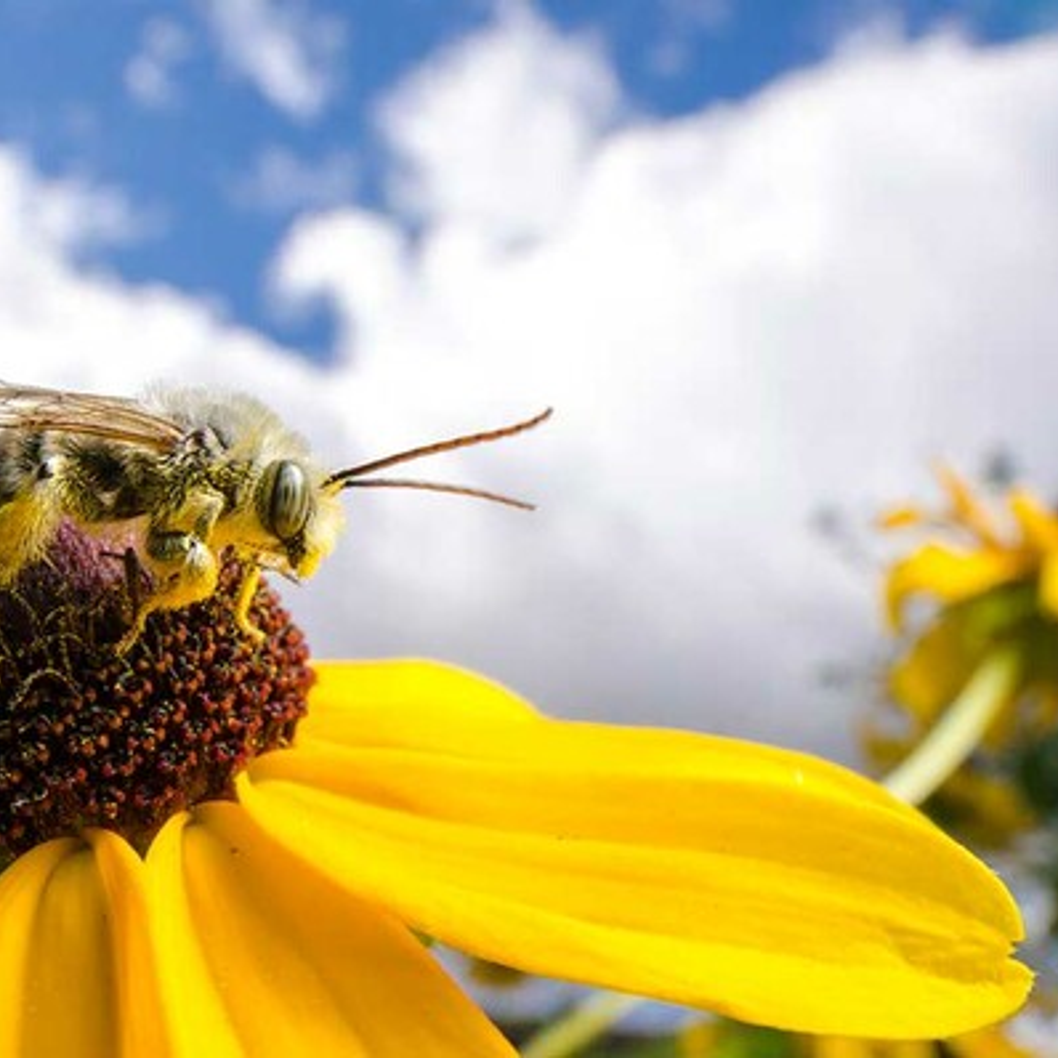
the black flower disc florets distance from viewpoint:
8.9 centimetres
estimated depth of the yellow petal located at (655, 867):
8.3 centimetres
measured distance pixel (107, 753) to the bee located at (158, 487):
0.9 centimetres
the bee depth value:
8.9 centimetres
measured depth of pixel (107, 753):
8.8 centimetres
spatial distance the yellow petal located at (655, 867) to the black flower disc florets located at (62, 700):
2.0 centimetres
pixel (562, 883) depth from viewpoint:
8.3 centimetres
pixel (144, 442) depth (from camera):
8.8 centimetres
